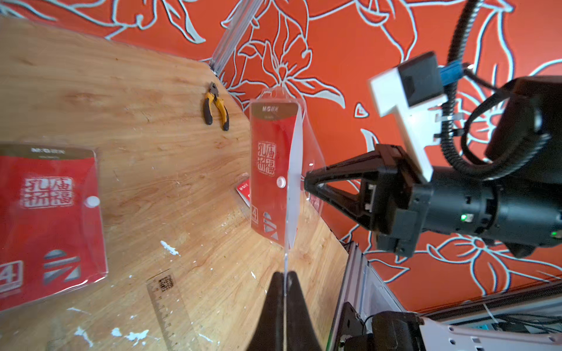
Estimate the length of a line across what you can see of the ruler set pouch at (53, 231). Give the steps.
True size ≈ 16.1 cm
Endpoints: (53, 146), (53, 294)
Apparent size = 294 - 146 = 148 px
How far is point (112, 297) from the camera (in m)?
0.21
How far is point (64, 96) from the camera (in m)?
0.29
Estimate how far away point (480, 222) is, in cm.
17.0
